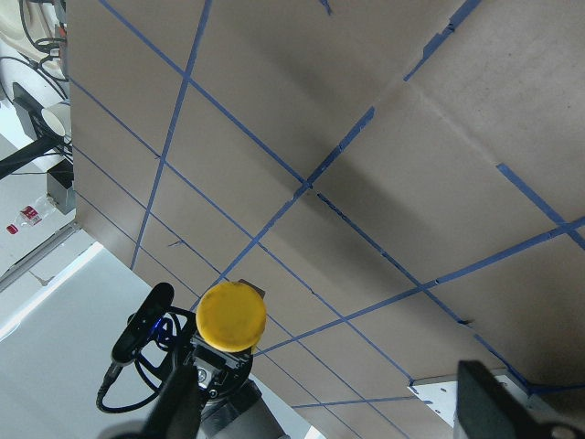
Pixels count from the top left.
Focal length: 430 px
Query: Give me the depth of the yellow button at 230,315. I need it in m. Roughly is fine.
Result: Maybe 0.32 metres.
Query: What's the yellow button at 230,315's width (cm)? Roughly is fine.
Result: I'd say 5 centimetres.
